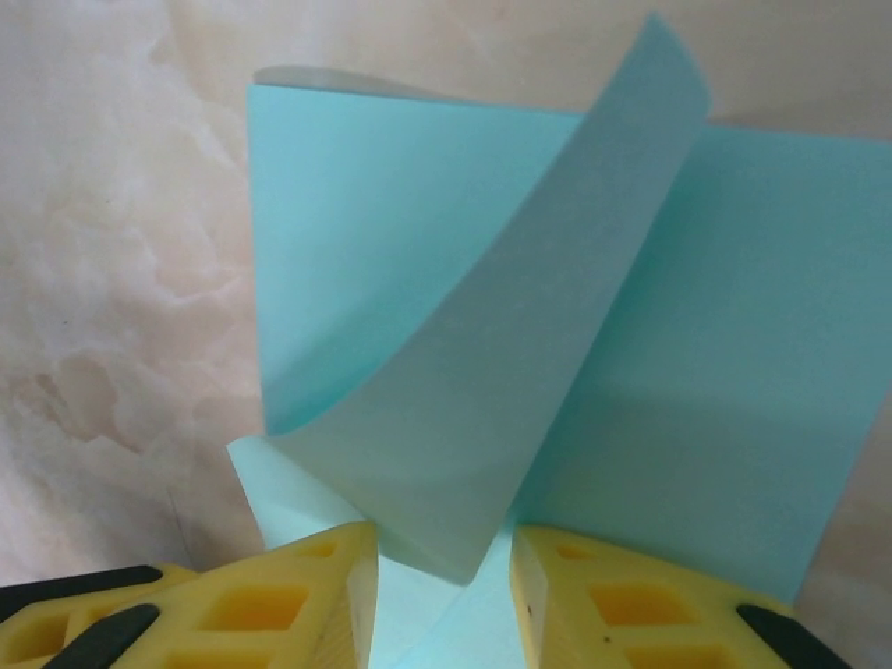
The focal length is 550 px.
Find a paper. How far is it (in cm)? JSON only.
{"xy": [448, 247], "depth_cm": 8.1}
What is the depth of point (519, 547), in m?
0.09
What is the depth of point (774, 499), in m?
0.07
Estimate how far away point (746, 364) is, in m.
0.07
